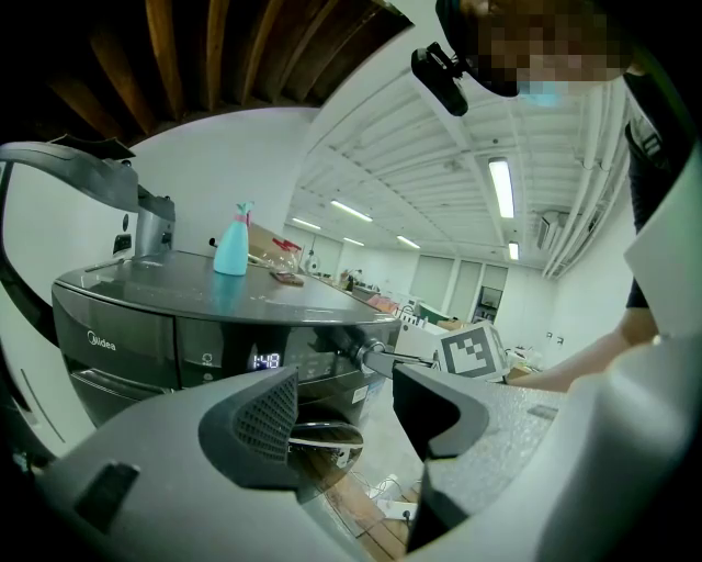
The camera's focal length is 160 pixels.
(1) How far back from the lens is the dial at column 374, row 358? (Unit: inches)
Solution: 9.2 inches.
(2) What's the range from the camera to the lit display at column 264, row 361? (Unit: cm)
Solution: 17.5 centimeters.
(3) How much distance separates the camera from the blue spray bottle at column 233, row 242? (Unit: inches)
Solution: 13.4 inches.
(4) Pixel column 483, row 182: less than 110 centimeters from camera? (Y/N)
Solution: N.
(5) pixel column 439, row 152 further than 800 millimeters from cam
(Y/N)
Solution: Y.
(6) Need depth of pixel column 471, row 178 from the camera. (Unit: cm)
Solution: 183.4 centimeters.
